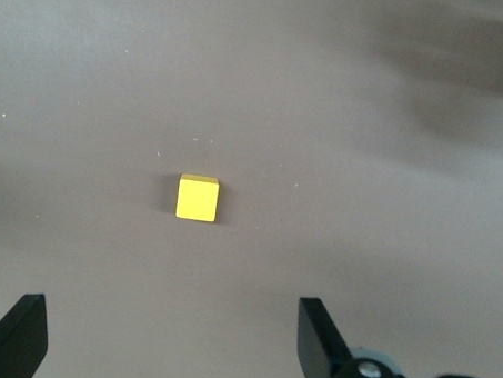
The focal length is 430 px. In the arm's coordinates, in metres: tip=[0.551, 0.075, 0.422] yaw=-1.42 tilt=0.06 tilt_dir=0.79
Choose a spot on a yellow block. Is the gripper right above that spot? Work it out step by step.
Yellow block: pixel (197, 199)
Spot straight below the gripper: (205, 179)
Gap right in the image ≈ -0.010 m
Gap up in the image ≈ -0.023 m
Image right, in the arm's axes = (cos(yaw), sin(yaw)) = (cos(-1.42), sin(-1.42)) = (0.150, -0.989)
Image up, in the arm's axes = (-sin(yaw), cos(yaw)) = (0.989, 0.150)
Move = gap right × image right + gap up × image up = -0.010 × (0.150, -0.989) + (-0.023) × (0.989, 0.150) = (-0.024, 0.006) m
Goal = tip + move = (0.551, 0.075) + (-0.024, 0.006) = (0.527, 0.081) m
Distance to move = √((-0.024)² + 0.006²) = 0.025 m
Lined up (within 0.02 m)? 0.025 ≥ 0.02, so no
